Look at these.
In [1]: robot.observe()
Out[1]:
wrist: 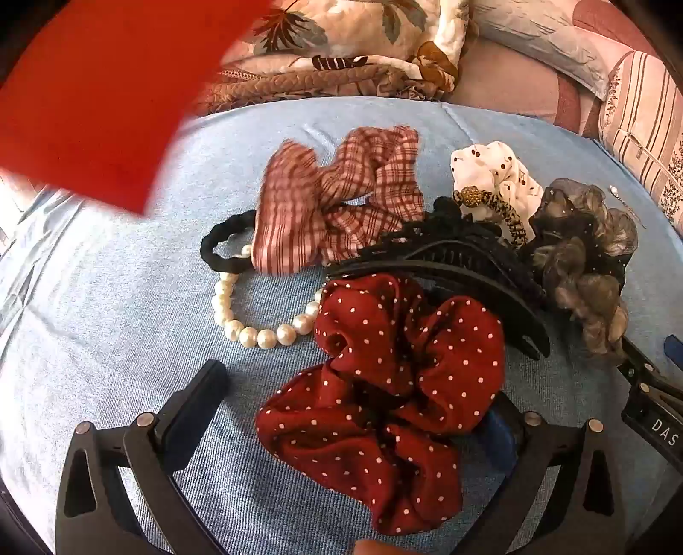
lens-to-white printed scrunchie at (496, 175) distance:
13.8 cm
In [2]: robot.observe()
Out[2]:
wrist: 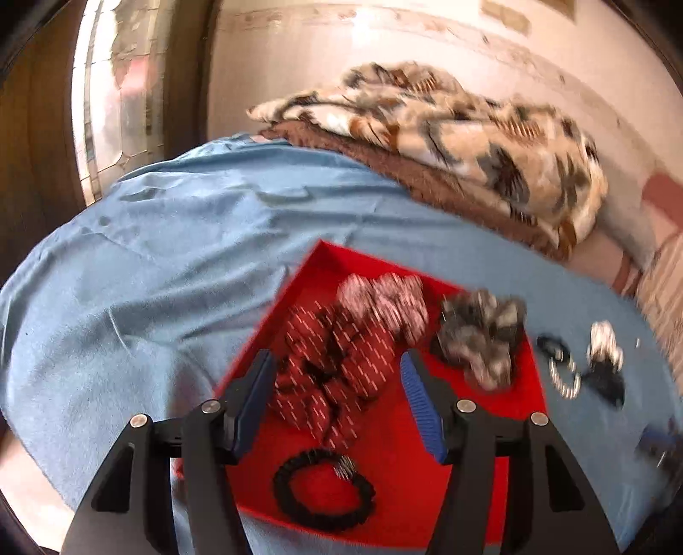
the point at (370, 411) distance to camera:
16.6 cm
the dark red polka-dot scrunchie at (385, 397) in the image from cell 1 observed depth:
8.0 cm
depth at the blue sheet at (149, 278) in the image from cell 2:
21.8 cm
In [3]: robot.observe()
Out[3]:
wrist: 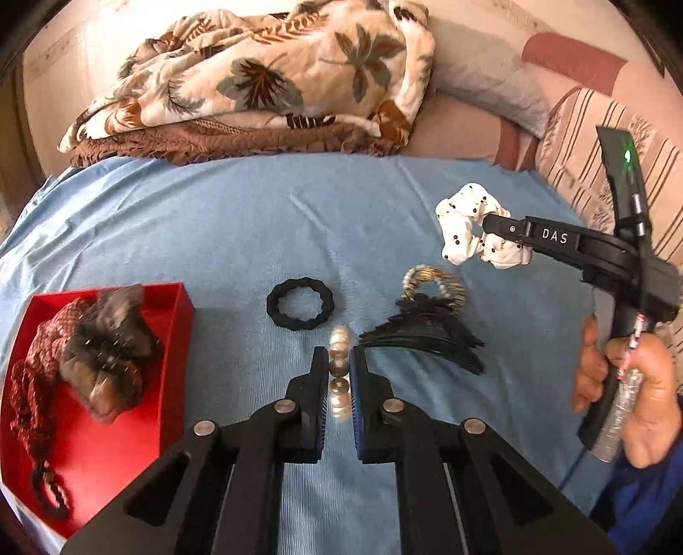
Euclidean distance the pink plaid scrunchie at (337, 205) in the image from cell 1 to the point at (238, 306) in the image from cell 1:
6.9 cm
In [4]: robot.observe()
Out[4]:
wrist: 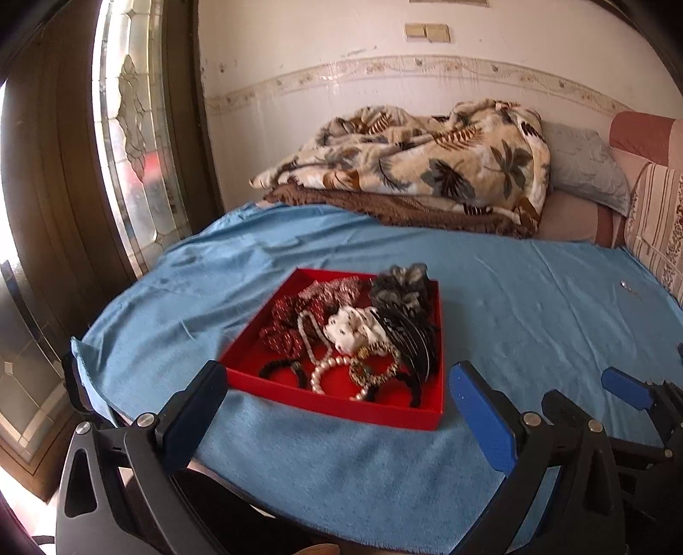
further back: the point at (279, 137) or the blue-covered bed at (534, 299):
The point at (279, 137)
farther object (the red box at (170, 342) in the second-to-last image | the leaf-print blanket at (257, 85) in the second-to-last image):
The leaf-print blanket
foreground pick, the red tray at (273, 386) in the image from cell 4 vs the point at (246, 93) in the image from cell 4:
The red tray at (273, 386) in the image from cell 4
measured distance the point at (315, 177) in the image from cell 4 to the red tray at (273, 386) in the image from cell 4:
66.2 cm
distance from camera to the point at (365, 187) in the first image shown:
11.3 cm
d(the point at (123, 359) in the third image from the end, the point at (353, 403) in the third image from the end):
17.9 cm
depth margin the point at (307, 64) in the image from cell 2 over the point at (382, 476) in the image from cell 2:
55.9 cm
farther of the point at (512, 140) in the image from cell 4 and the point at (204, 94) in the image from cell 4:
The point at (204, 94) in the image from cell 4
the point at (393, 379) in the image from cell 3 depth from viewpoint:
19.4 cm
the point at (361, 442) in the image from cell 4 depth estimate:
21.6 cm
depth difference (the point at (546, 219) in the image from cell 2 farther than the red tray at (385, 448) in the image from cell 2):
32.5 cm
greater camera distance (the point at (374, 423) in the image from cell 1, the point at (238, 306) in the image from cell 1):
The point at (238, 306) in the image from cell 1
